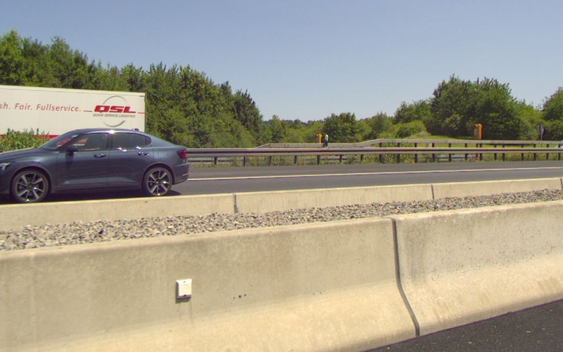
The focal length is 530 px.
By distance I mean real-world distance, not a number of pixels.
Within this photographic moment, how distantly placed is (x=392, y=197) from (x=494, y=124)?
227ft

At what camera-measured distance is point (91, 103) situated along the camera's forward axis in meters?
26.2

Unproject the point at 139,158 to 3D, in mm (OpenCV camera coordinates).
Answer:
(-3136, -366, 11323)

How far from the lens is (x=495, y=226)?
5003 millimetres

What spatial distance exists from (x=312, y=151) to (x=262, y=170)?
9.22 meters

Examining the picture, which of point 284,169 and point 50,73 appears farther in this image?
point 50,73

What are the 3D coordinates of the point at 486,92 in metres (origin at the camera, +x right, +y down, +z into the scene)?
(27.35, -11.00, 73.64)

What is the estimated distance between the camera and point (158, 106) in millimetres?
28388

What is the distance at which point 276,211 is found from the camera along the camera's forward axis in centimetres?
625

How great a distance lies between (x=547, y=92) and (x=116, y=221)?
287ft

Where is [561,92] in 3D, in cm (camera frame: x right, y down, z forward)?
(4025, -1188, 8061)

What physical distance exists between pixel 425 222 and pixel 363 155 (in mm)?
24228

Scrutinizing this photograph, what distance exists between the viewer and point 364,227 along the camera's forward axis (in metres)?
4.07

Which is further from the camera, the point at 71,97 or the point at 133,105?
the point at 133,105

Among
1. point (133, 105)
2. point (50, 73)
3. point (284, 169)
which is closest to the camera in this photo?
point (284, 169)

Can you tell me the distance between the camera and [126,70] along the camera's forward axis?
62.2 meters

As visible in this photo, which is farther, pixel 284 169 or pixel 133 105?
pixel 133 105

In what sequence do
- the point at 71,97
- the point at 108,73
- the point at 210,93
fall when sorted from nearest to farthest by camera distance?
the point at 71,97 < the point at 108,73 < the point at 210,93

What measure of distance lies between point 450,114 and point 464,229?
80.6 m

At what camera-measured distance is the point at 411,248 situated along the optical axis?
4.34 meters

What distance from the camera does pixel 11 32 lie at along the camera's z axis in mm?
51747

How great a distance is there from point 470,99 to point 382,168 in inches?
2562

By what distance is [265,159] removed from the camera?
22721 mm
